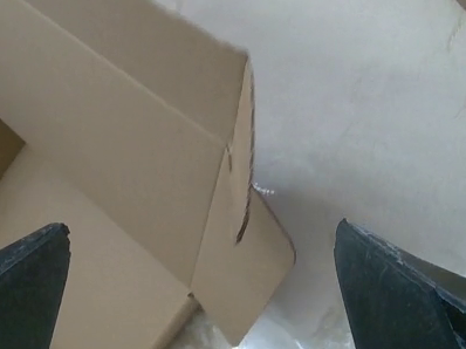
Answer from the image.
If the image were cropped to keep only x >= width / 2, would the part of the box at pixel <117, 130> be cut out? yes
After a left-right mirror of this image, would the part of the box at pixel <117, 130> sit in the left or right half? right
